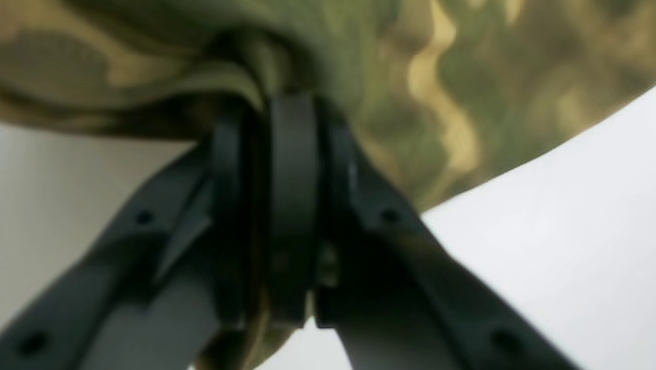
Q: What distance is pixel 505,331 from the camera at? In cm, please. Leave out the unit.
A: 7
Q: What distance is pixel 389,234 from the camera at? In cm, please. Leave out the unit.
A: 8
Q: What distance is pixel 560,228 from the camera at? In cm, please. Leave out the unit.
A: 19
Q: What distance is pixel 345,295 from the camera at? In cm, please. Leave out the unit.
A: 10
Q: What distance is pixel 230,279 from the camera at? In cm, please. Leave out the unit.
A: 10
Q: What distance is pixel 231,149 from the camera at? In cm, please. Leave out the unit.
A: 9
